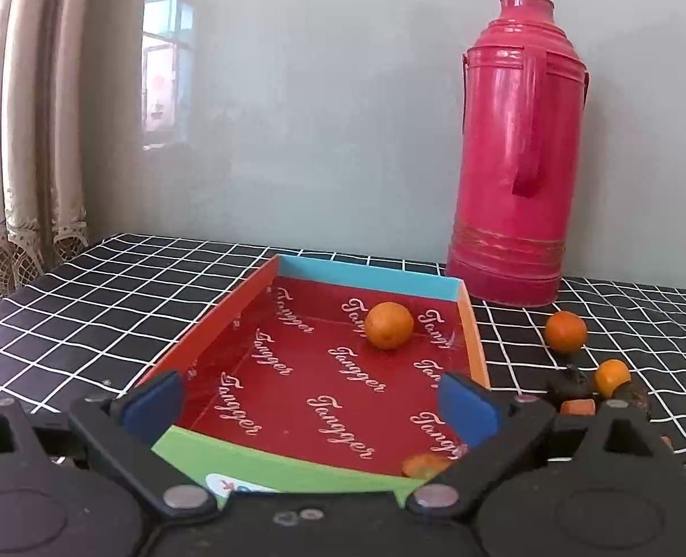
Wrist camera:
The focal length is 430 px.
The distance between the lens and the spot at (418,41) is 51cm.
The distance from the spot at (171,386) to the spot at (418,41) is 55cm.
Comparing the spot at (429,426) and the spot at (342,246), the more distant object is the spot at (342,246).
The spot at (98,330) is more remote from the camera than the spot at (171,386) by 21cm.
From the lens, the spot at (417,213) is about 59cm away.
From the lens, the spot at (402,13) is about 50cm away.
